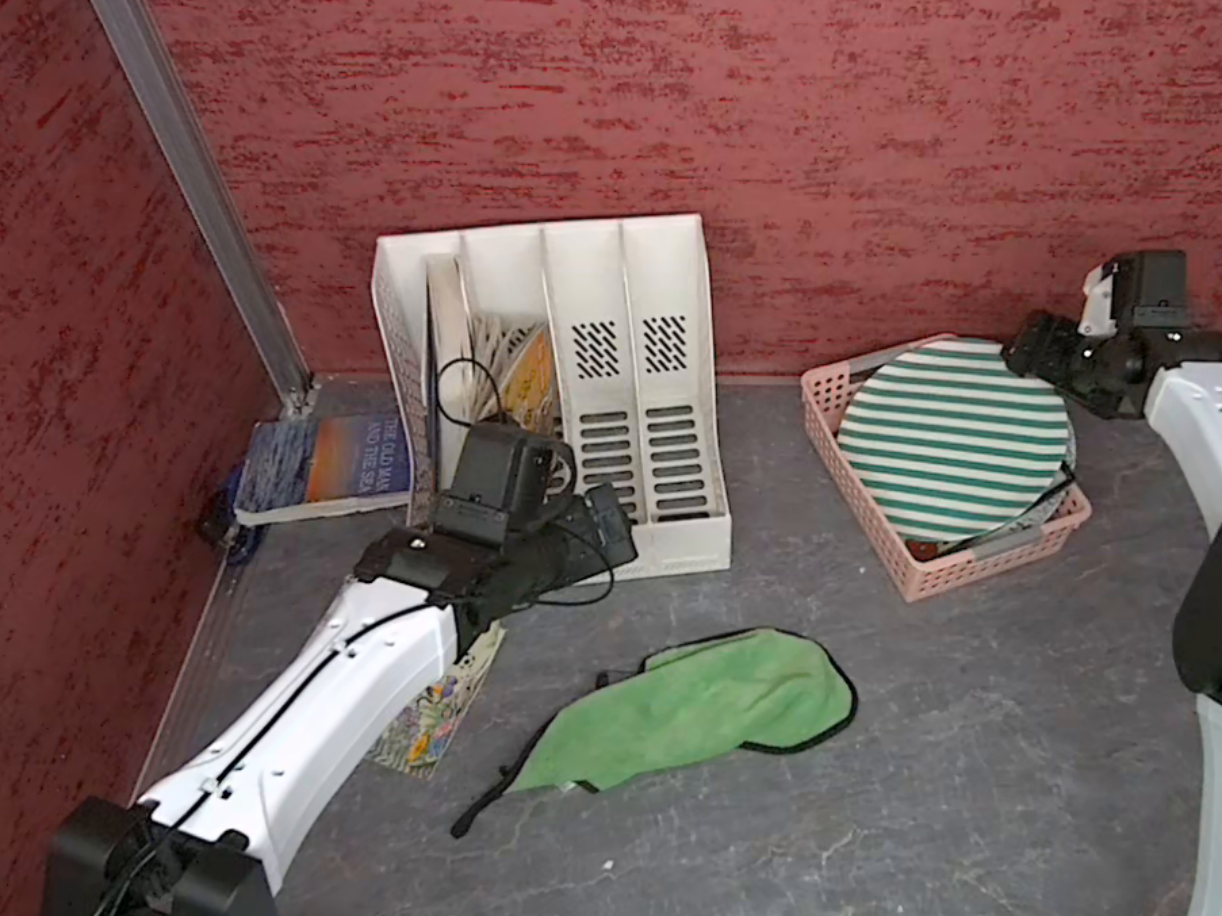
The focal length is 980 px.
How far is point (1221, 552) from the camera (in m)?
0.636
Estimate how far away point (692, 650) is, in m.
0.982
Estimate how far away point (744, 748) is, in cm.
91.9
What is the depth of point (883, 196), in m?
1.058
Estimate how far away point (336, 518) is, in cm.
109.1
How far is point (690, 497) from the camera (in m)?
1.116
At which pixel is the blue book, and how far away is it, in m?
(279, 453), 1.134 m
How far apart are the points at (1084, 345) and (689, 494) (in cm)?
44.9
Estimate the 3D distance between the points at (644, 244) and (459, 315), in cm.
21.0
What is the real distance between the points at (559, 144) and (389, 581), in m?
0.592
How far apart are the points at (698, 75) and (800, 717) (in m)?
0.626
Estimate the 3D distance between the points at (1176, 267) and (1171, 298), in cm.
4.9
